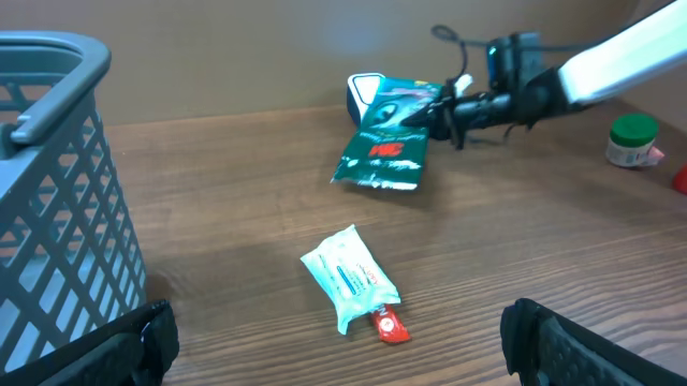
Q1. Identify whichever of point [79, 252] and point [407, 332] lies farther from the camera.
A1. point [407, 332]

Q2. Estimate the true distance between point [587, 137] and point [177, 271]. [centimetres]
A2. about 84.2 centimetres

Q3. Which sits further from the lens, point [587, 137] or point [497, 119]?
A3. point [587, 137]

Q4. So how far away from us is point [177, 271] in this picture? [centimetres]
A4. about 44.1 centimetres

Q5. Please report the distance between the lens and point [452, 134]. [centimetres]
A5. about 56.7 centimetres

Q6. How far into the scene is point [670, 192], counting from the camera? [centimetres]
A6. about 62.8 centimetres

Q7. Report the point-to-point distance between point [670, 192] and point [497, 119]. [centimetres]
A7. about 39.1 centimetres

